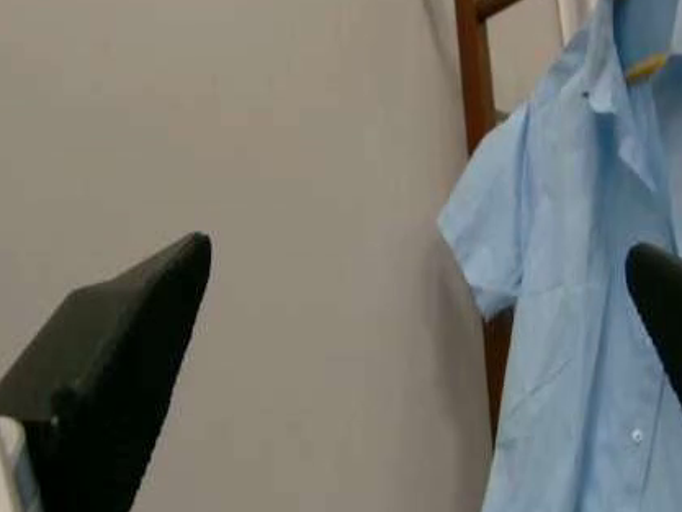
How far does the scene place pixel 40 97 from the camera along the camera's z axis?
49.2 cm

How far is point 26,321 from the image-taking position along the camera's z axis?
18.22 inches

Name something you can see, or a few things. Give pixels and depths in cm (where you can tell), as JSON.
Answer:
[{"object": "shirt", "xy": [587, 306]}, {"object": "rack", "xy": [475, 43], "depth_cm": 85.7}]

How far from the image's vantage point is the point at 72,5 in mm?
521

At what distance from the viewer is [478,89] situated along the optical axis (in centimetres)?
85.4
